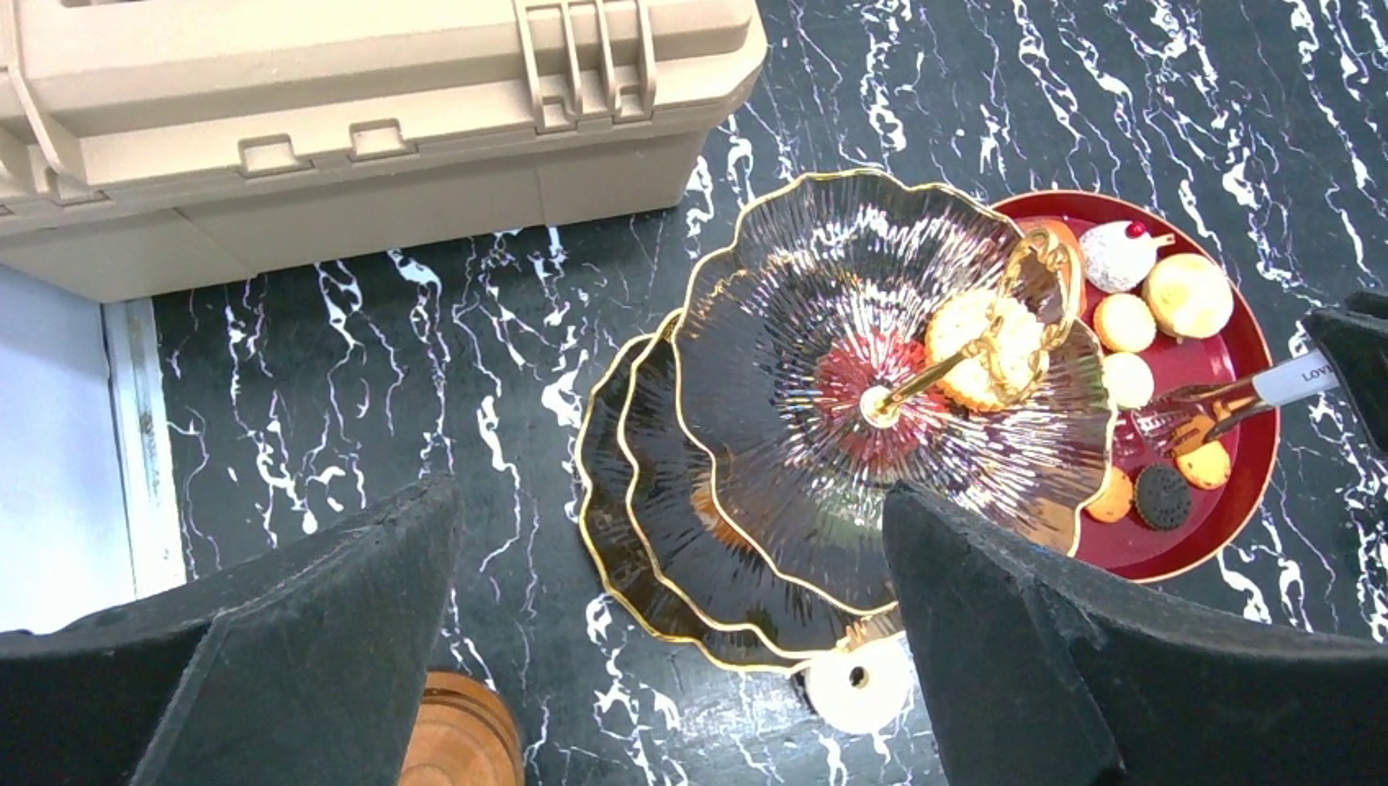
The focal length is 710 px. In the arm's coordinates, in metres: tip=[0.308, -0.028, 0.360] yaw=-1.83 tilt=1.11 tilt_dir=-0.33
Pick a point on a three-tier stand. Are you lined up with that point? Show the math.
Three-tier stand: pixel (786, 311)
Spot straight below the gripper: (606, 536)
Offset right in the picture ≈ 0.054 m
Offset up in the picture ≈ 0.073 m
Picture right, in the arm's axes = (cos(yaw), sin(yaw)) = (cos(-1.83), sin(-1.83)) = (-0.256, -0.967)
Picture up, in the arm's axes = (-sin(yaw), cos(yaw)) = (0.967, -0.256)
Move = offset right * picture right + offset up * picture up = 0.054 * (-0.256, -0.967) + 0.073 * (0.967, -0.256) = (0.057, -0.071) m
Goal = tip + move = (0.308, -0.028) + (0.057, -0.071) = (0.365, -0.099) m
Distance to move = sqrt(0.057^2 + (-0.071)^2) = 0.091 m
Lined up (within 0.02 m)? 0.091 >= 0.02, so no
